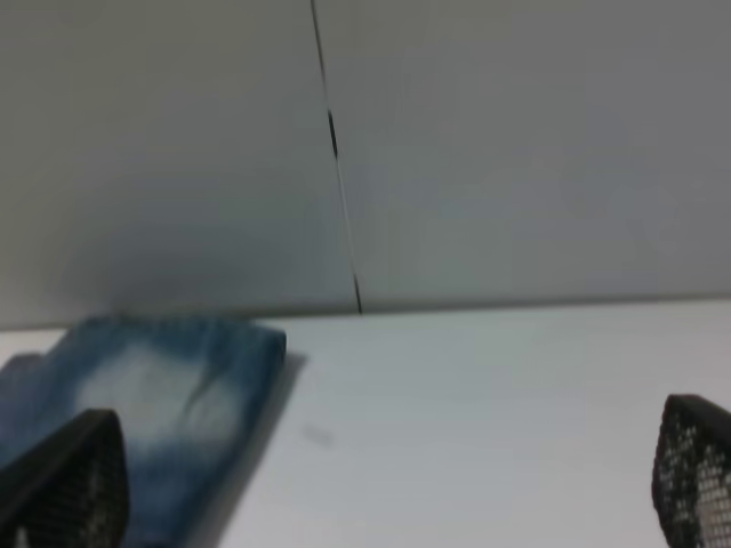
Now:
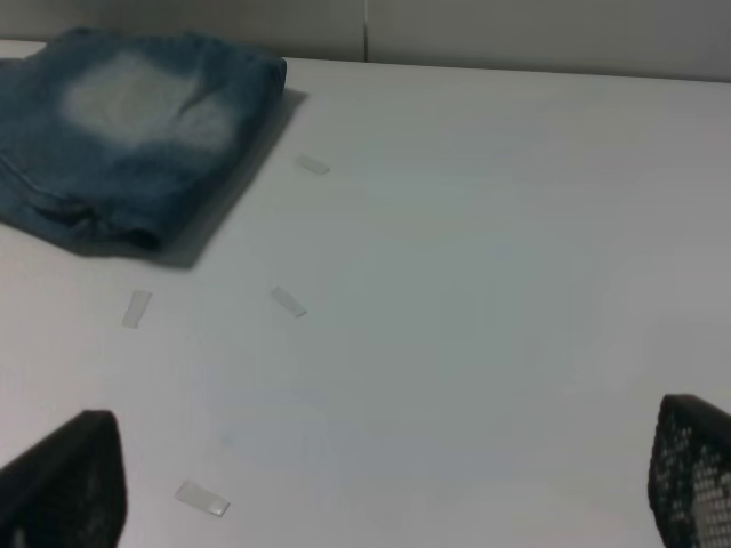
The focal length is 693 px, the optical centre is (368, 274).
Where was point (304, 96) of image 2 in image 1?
[305, 359]
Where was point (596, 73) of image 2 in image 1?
[579, 301]
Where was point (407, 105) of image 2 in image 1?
[403, 357]
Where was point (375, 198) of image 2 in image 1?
[382, 467]
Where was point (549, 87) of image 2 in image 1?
[537, 322]
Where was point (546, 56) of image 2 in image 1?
[528, 291]
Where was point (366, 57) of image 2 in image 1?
[359, 307]
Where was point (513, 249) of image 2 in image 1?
[527, 514]
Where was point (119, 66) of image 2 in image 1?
[129, 358]
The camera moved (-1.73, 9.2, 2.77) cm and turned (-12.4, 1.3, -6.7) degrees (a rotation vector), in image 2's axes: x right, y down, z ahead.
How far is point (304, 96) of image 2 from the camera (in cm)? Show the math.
Match in image 1: (305, 359)
Lens distortion: small
Without the rotation = (305, 359) rotated by (12.4, -1.3, 6.7) degrees = (289, 200)
Parallax in y = 200 - 96 = 104 px
Pixels from centre = 200 - 274 = -74 px
Depth = (focal length * move down - pixels from centre * move ahead) / parallax = (693 * 9.2 - (-74) * 2.77) / 104 = (6375.6 - (-204.98)) / 104 = 6580.58 / 104 = 63.3 cm
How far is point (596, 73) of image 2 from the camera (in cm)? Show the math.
Match in image 1: (579, 301)
Lens distortion: small
Without the rotation = (579, 301) rotated by (12.4, -1.3, 6.7) degrees = (568, 174)
Parallax in y = 174 - 73 = 101 px
Pixels from centre = 174 - 274 = -100 px
Depth = (focal length * move down - pixels from centre * move ahead) / parallax = (693 * 9.2 - (-100) * 2.77) / 101 = (6375.6 - (-277)) / 101 = 6652.6 / 101 = 65.9 cm
